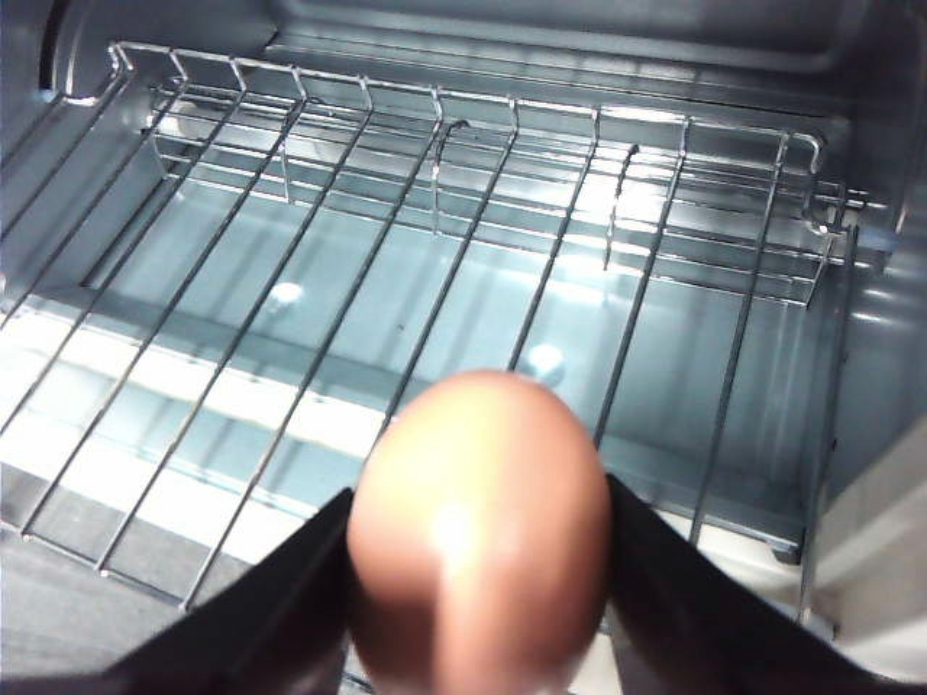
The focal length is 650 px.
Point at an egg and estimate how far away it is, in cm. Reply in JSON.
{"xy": [481, 520], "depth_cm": 9.1}
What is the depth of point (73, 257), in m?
0.25
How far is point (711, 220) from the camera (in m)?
0.25
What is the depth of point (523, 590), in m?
0.09
